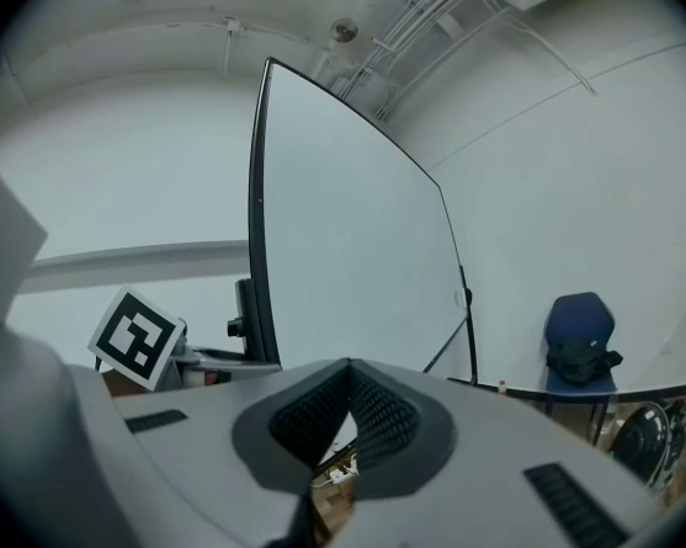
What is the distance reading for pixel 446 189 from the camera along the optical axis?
1.423 m

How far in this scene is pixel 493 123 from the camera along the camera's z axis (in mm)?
938

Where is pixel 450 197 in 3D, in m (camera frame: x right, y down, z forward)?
(0.941, -0.670, 1.411)

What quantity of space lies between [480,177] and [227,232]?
5.919 feet

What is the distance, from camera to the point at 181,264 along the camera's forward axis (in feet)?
2.682

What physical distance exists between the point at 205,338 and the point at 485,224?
6.542ft

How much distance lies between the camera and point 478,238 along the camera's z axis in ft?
4.120

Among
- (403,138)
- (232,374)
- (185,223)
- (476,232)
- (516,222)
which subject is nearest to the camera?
(232,374)

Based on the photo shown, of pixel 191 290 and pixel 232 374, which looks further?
pixel 191 290

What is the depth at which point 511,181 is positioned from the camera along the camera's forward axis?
3.136 ft

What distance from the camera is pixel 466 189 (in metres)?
1.271

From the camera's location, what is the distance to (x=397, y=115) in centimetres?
167.6

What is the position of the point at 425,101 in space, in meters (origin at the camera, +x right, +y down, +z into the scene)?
(0.831, -1.772, 1.364)

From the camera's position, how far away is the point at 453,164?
1315 millimetres

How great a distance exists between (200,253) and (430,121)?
87.01 inches

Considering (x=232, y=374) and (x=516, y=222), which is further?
(x=516, y=222)

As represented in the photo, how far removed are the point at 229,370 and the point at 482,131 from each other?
6.429 ft
